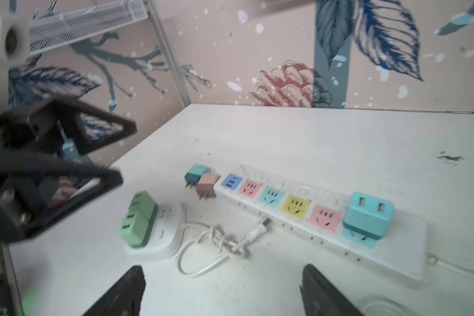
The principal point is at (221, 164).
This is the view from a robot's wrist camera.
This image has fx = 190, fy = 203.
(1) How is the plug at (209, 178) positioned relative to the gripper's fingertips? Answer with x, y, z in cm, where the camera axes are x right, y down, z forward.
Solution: (-2.7, -2.5, 30.9)
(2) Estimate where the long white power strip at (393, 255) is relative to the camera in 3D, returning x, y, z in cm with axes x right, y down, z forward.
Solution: (19.1, 9.5, 21.2)
